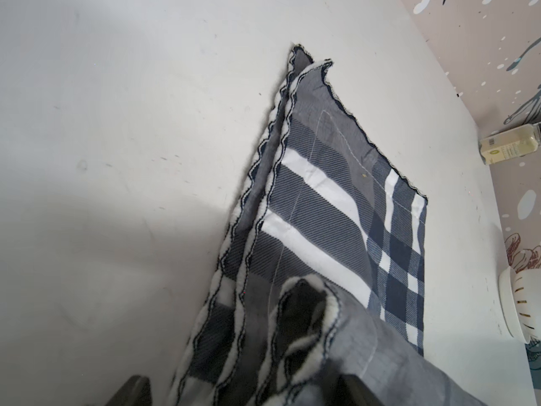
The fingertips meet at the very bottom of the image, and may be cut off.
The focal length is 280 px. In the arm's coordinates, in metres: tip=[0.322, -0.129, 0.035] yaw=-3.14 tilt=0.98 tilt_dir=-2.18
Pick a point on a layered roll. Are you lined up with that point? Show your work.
Layered roll: pixel (238, 329)
Spot straight below the gripper: (245, 386)
Gap right in the image ≈ 0.013 m (as if seen from straight overhead; perspective puts the point's pixel left of the landing spot)
Gap up in the image ≈ 0.016 m
Image right, in the arm's axes = (cos(yaw), sin(yaw)) = (cos(-3.14), sin(-3.14)) = (-1.000, -0.002)
Image up, in the arm's axes = (-sin(yaw), cos(yaw)) = (0.002, -1.000)
Move = gap right × image right + gap up × image up = 0.013 × (-1.000, -0.002) + 0.016 × (0.002, -1.000) = (-0.013, -0.016) m
New position = tip + move = (0.322, -0.129) + (-0.013, -0.016) = (0.309, -0.145) m
Distance to move = √((-0.013)² + (-0.016)²) = 0.021 m
Lined up (within 0.02 m)? 0.021 ≥ 0.02, so no
